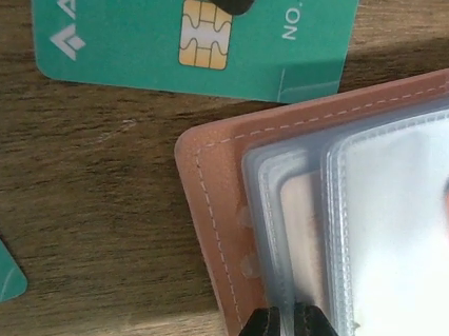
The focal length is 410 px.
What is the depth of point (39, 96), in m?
0.069
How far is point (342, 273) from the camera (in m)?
0.087
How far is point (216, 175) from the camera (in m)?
0.082
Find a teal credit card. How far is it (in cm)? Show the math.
Pixel: (119, 23)
Edge pixels: (33, 13), (355, 13)
Size in the image = 355 − 33 = 322 px
Real size ≈ 5.5 cm
Distance = focal length × real size ÷ size in the image = 410 × 5.5 ÷ 322 = 7.0 cm
